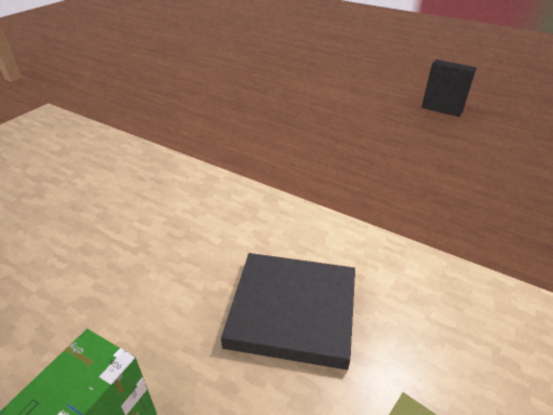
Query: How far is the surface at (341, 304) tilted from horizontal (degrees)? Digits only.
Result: 0
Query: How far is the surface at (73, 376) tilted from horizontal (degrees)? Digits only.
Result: 0
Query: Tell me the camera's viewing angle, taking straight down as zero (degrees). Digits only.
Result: 50
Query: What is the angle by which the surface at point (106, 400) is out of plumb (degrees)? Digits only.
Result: 0
